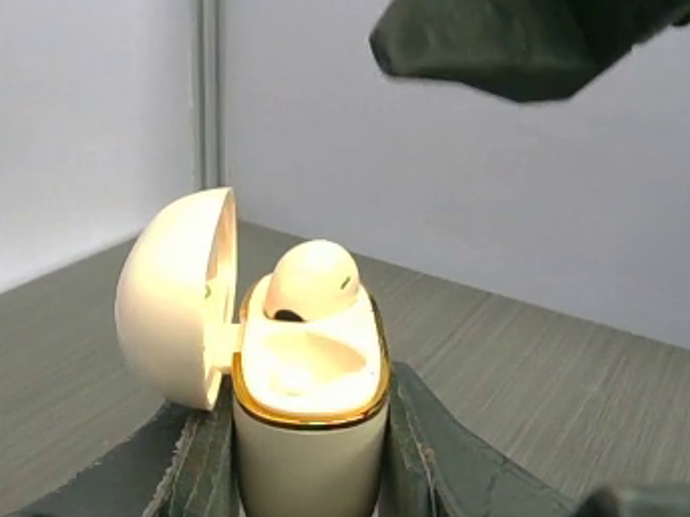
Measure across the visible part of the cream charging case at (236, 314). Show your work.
Actual span ≈ 5.2 cm
Edge pixels: (161, 214), (376, 498)
Span in the image = √((376 - 161)² + (498 - 214)²) = 356 px
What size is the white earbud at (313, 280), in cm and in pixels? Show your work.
Actual span ≈ 1.5 cm
Edge pixels: (270, 280), (359, 280)
Span in the image = 359 - 270 = 89 px
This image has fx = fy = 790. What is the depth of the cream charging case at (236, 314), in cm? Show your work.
Distance from the camera = focal length · actual span / span in the image = 790 · 5.2 / 356 = 11.5 cm
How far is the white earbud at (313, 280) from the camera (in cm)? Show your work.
Distance from the camera = focal length · actual span / span in the image = 790 · 1.5 / 89 = 13.3 cm
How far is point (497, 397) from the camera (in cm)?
66.3
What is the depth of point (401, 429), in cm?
10.5
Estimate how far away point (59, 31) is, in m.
0.810
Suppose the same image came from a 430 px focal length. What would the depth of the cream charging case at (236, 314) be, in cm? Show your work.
Distance from the camera = focal length · actual span / span in the image = 430 · 5.2 / 356 = 6.3 cm
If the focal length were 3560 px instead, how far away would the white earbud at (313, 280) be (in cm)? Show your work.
Distance from the camera = focal length · actual span / span in the image = 3560 · 1.5 / 89 = 60.0 cm
